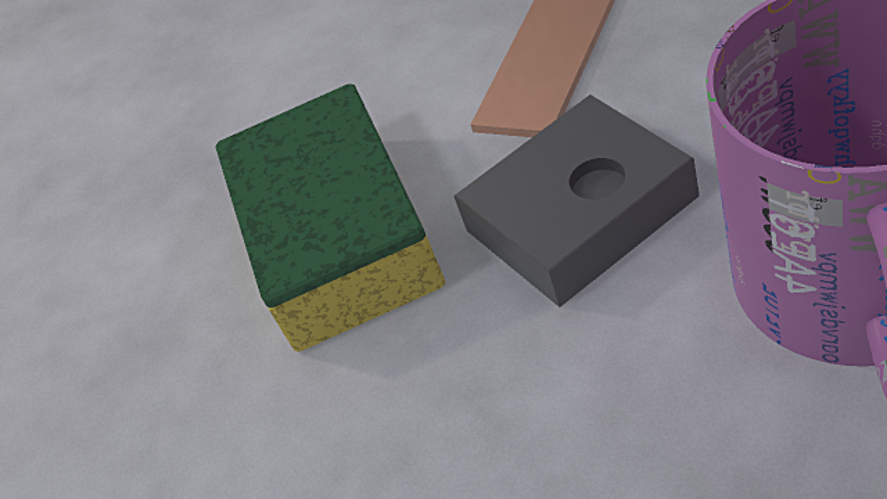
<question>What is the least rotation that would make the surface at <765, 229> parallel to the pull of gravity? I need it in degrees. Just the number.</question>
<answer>0</answer>
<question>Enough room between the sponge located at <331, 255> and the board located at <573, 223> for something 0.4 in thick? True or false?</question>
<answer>true</answer>
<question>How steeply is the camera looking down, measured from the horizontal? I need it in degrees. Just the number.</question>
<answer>46</answer>
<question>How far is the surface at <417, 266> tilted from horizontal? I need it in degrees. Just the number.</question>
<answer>90</answer>
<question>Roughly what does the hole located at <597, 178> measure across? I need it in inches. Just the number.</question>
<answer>0.8</answer>
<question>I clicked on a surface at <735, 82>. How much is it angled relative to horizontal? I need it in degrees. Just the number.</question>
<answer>90</answer>
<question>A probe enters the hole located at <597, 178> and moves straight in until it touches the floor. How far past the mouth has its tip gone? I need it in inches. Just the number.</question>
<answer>0.2</answer>
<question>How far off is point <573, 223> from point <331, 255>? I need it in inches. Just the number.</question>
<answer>3.2</answer>
